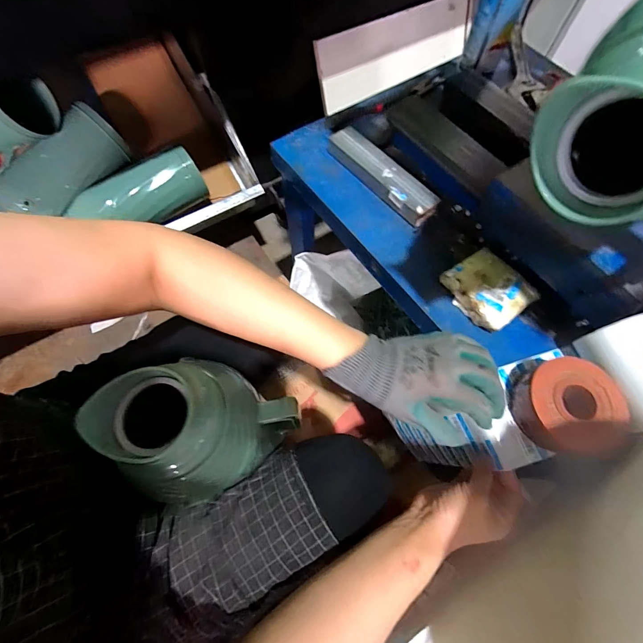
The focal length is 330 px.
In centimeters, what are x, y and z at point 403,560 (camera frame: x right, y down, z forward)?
(8.2, 23.7, 31.7)

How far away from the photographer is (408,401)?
31.2cm

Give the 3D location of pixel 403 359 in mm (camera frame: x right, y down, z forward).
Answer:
(81, 38, 319)

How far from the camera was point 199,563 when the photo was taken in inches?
14.04

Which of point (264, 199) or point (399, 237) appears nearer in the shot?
point (399, 237)

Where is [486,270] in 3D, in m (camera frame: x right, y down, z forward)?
(0.219, -0.067, 0.427)

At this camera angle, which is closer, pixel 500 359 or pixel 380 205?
pixel 500 359

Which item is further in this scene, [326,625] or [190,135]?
[190,135]

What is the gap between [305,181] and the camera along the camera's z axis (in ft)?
1.75

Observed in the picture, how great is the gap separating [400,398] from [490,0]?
0.58 meters

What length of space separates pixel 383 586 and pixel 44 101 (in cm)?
107.7

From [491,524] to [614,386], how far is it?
0.20 m

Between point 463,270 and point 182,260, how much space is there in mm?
342

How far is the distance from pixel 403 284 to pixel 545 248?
6.69 inches

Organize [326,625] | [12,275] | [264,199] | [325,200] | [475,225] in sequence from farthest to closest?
[264,199] → [325,200] → [475,225] → [326,625] → [12,275]

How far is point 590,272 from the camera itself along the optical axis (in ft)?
1.12

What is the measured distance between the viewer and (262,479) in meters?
0.40

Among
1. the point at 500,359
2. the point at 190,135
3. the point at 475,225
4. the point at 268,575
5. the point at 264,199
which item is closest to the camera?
the point at 268,575

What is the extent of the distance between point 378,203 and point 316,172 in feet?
0.39

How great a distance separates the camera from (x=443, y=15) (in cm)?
98.7

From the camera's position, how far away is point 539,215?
36.8 cm

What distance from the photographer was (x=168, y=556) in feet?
1.20

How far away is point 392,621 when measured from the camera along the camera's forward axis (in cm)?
30.2
